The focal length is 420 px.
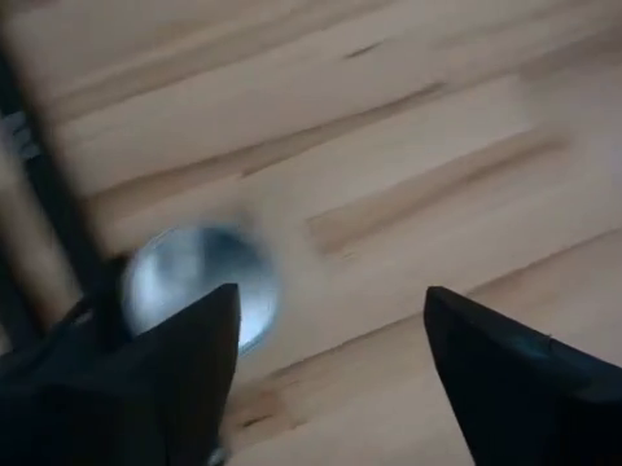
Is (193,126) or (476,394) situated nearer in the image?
(476,394)

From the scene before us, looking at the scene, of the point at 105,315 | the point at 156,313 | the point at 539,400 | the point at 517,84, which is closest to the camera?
the point at 539,400

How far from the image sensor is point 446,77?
11.32 inches

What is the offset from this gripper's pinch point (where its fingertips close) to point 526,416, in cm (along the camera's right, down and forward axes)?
(2.7, 1.0, -4.1)

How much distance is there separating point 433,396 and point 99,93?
12.37 inches

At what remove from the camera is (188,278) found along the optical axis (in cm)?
19.9

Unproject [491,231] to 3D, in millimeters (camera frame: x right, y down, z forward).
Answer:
(130, -1, 303)

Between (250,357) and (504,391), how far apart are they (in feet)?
0.791

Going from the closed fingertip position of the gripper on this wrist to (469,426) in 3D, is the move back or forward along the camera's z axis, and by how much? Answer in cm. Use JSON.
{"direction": "back", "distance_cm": 2.3}

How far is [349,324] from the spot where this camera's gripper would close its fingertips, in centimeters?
19.7

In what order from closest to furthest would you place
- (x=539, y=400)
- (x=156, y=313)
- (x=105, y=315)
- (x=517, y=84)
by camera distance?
(x=539, y=400), (x=156, y=313), (x=105, y=315), (x=517, y=84)

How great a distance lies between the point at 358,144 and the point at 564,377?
0.783 ft

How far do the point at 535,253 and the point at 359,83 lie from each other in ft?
0.582

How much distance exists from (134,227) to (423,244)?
199mm

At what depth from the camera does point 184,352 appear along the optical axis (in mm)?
68

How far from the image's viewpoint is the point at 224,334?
8.9 centimetres

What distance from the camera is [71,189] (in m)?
0.267

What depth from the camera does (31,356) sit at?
0.241 m

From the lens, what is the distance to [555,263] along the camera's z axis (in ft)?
1.022

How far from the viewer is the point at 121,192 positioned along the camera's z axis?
27.3 centimetres

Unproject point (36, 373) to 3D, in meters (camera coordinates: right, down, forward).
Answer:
(-0.154, 0.079, 0.230)

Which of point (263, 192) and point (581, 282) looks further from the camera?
point (581, 282)

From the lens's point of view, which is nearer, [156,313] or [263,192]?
[156,313]

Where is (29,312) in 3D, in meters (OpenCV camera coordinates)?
(-0.181, 0.051, 0.263)

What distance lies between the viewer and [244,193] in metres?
0.282

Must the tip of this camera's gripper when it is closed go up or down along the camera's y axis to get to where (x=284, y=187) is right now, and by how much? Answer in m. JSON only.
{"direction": "up", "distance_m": 0.051}

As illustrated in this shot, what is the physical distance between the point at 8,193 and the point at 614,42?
1.397 ft
